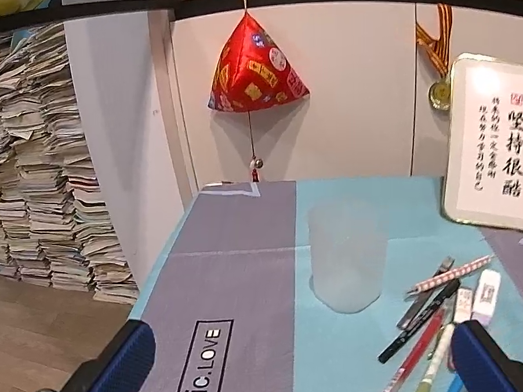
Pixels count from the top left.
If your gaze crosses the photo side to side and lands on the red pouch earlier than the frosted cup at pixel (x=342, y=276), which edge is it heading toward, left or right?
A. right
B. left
A
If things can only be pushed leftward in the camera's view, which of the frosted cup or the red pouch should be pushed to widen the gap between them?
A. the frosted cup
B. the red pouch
B
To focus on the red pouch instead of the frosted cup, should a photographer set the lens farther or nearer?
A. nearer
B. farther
B
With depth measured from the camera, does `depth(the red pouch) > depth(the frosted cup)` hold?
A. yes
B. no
A
